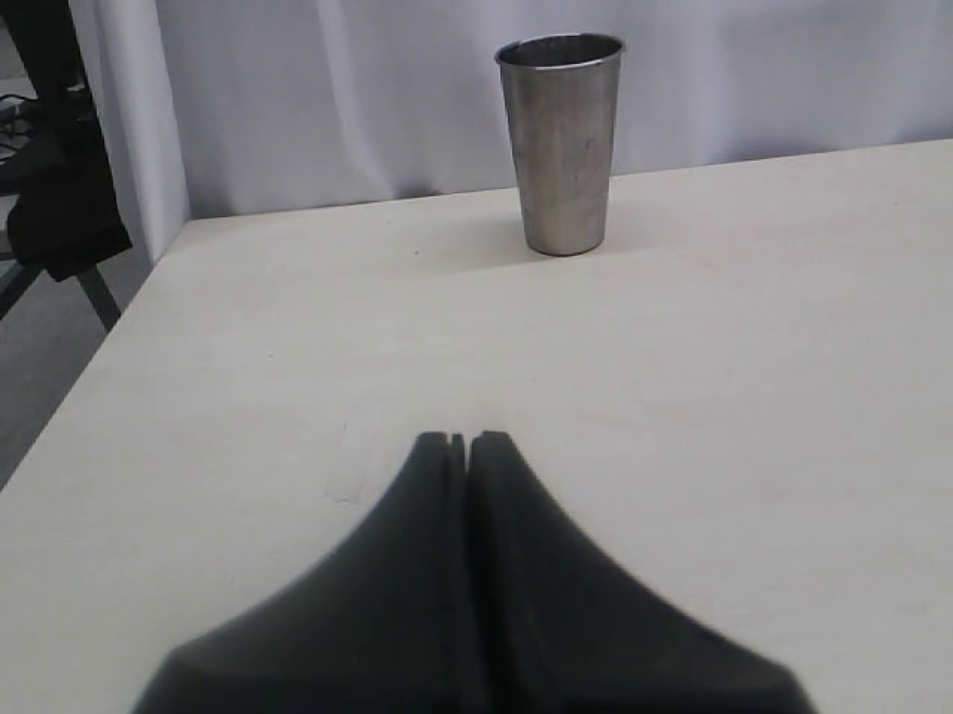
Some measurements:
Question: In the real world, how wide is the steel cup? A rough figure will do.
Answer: 7 cm

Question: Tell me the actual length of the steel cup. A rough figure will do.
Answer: 16 cm

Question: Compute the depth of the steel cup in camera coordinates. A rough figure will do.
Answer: 50 cm

